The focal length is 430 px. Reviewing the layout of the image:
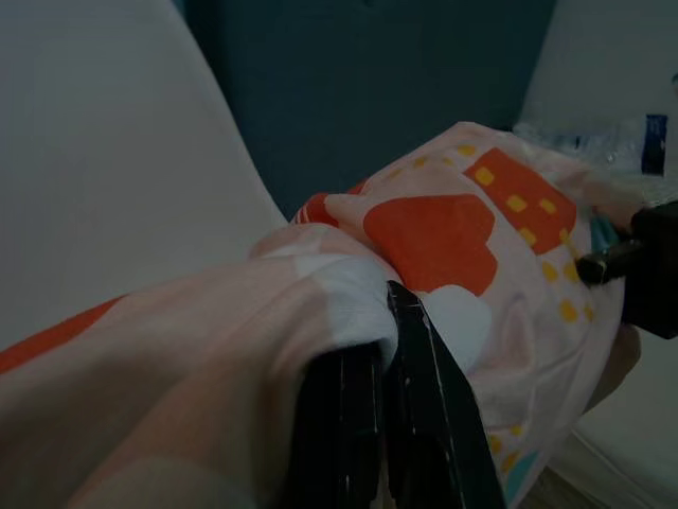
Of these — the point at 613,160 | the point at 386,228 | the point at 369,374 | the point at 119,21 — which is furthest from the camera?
the point at 613,160

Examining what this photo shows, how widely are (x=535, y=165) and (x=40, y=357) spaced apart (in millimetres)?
198

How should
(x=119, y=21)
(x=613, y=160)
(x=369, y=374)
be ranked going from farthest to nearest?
(x=613, y=160)
(x=119, y=21)
(x=369, y=374)

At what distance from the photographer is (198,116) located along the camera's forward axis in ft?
1.200

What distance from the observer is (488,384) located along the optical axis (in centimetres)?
10.8

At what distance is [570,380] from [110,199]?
0.327m

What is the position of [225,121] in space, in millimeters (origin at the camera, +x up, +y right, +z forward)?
(117, -105, 379)

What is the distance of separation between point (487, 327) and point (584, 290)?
0.067 metres

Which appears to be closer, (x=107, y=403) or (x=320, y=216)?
(x=107, y=403)

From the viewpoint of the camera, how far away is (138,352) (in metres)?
0.080

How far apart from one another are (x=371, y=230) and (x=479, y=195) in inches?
1.88

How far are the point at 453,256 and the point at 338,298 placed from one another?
6.2 centimetres

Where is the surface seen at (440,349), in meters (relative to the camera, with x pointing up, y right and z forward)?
(-0.017, 0.017, 0.076)

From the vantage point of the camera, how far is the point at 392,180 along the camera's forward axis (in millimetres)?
165

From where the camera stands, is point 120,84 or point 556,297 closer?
point 556,297

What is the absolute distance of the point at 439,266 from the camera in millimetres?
121

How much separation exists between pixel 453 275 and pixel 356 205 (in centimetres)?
3.9

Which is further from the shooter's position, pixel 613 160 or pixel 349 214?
pixel 613 160

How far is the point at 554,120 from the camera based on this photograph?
0.986m

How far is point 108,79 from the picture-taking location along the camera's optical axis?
0.326 metres

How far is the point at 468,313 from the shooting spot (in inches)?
4.54

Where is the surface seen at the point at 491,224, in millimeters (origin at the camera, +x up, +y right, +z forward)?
(10, 48, 142)

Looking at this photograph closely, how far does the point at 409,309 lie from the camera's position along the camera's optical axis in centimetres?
8.3
